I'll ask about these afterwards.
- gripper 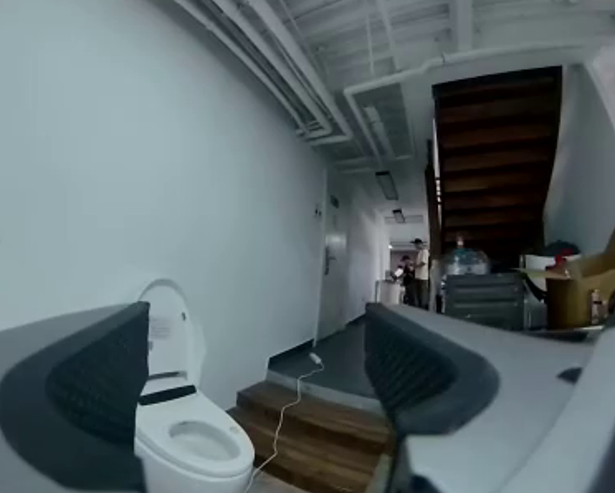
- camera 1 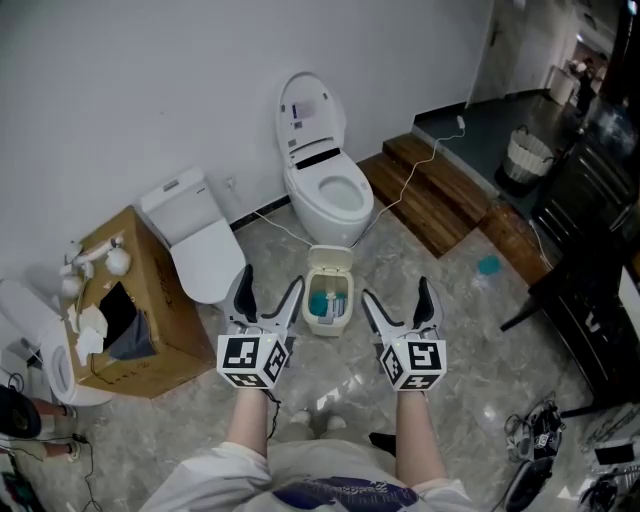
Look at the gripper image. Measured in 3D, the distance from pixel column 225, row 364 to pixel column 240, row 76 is 6.8 ft.
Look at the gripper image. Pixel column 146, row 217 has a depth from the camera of 3.3 ft.
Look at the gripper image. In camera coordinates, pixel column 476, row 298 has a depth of 5.0 ft.
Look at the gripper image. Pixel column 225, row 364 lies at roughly 5.1 ft from the camera.
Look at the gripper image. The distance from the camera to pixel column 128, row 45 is 2.4 ft.
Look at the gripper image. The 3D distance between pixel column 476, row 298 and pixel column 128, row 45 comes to 8.0 ft.
